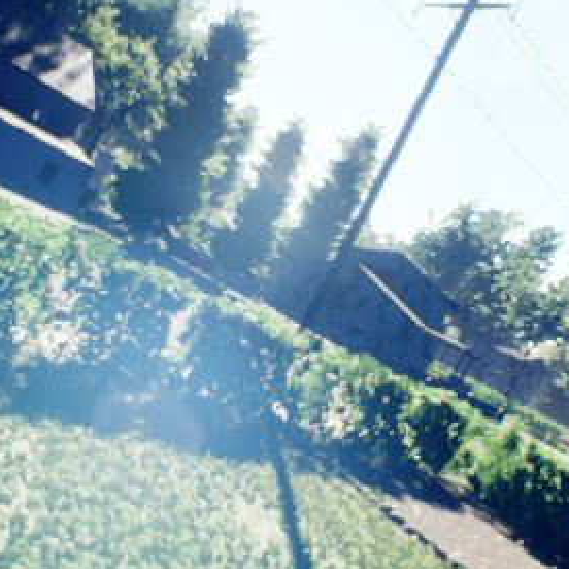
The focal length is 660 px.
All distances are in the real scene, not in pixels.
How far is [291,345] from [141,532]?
6284 mm

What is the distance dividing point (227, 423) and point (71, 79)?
40.1 m

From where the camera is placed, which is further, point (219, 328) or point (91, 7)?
point (91, 7)

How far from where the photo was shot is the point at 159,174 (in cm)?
3868

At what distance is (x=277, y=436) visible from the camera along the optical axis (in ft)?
37.2

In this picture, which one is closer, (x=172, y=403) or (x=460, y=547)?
(x=172, y=403)

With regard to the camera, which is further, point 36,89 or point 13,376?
point 36,89

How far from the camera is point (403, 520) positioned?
33.5ft

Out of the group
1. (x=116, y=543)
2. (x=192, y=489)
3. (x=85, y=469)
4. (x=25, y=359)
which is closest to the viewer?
(x=116, y=543)

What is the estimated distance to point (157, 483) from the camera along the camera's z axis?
21.9 feet

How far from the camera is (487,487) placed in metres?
15.7

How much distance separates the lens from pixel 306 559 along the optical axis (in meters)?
6.85

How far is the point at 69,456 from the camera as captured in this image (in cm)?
618

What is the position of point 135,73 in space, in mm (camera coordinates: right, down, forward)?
(-12517, -17451, 53170)

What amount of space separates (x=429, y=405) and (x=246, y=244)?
4427cm

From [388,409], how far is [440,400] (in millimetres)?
1722

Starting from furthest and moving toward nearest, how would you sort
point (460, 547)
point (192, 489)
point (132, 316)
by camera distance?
point (460, 547) → point (132, 316) → point (192, 489)

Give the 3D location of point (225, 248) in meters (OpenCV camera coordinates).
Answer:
(-5.43, -3.22, 57.79)

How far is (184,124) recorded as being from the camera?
38.1 m

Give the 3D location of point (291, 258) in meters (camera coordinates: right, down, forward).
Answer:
(0.35, -2.30, 57.81)

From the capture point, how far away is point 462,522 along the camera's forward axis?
41.6 feet

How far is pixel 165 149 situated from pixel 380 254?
105 feet

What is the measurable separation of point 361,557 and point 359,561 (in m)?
0.16
